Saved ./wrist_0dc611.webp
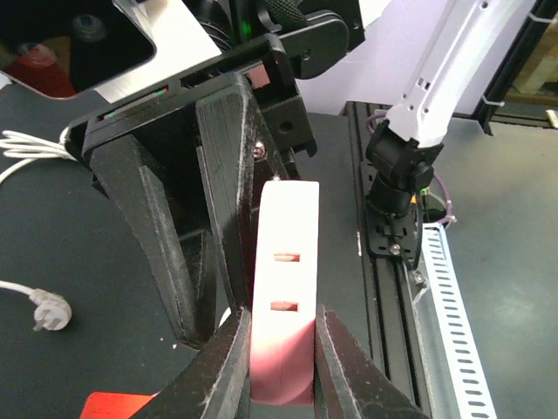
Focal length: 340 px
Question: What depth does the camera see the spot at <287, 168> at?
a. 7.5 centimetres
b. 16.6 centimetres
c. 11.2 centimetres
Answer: b

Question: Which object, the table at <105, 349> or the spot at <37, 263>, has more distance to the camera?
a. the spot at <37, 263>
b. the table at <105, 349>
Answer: a

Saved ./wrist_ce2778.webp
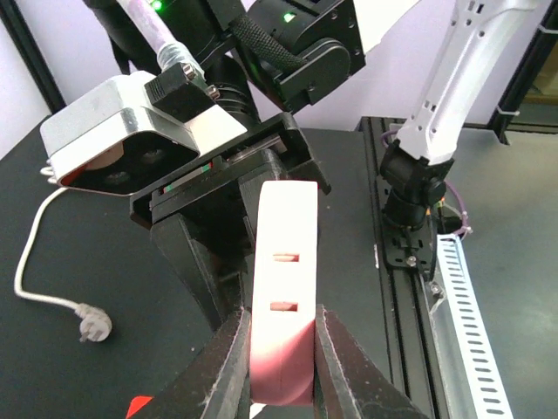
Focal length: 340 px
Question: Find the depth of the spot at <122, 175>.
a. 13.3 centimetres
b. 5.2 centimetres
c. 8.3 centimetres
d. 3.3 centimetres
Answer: a

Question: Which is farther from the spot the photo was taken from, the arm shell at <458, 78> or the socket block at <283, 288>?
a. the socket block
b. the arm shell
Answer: b

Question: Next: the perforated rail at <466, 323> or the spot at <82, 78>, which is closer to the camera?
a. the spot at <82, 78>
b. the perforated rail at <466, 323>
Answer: b

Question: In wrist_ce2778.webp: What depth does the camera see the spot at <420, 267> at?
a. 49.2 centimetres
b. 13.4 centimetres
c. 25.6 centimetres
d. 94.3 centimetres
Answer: a

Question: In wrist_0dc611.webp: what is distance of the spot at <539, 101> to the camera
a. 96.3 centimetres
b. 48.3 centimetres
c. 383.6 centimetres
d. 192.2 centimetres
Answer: d

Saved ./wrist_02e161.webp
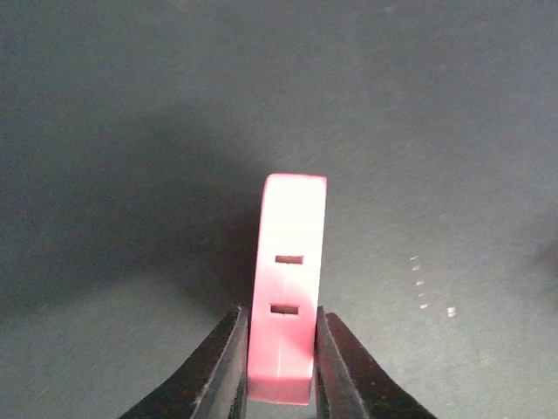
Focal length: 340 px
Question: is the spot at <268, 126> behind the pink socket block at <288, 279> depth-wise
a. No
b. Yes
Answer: b

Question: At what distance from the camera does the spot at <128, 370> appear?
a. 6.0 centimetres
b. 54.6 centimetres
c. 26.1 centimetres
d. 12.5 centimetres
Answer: d

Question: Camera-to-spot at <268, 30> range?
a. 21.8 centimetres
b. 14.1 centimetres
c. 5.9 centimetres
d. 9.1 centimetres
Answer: b

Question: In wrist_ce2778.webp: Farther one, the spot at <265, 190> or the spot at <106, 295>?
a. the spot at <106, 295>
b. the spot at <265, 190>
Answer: a

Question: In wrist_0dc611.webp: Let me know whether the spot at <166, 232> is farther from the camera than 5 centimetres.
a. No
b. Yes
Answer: b

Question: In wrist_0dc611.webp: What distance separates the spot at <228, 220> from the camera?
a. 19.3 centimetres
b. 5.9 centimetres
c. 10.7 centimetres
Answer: c

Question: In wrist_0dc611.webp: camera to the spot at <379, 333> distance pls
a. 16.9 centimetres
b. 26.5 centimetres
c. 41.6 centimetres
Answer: c

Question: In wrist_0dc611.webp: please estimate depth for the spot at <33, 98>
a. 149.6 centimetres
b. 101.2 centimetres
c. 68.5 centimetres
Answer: c

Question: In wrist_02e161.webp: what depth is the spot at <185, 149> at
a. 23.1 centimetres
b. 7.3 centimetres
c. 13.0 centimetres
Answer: c

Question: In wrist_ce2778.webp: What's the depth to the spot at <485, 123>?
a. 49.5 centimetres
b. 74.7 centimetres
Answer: b

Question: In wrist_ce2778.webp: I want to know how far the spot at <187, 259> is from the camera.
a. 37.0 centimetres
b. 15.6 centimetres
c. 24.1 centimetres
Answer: b

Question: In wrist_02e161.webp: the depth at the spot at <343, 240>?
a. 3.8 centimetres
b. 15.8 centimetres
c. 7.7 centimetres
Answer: b

